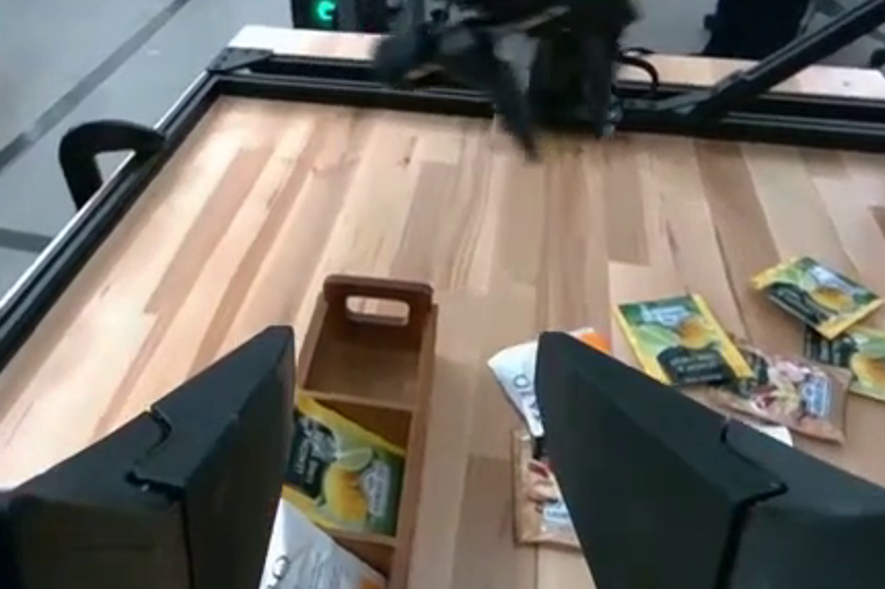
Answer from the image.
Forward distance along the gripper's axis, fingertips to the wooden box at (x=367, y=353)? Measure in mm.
Something like 303 millimeters.
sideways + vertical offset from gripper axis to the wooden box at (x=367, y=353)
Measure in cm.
It's 1.2 centimeters left and 16.5 centimeters down.
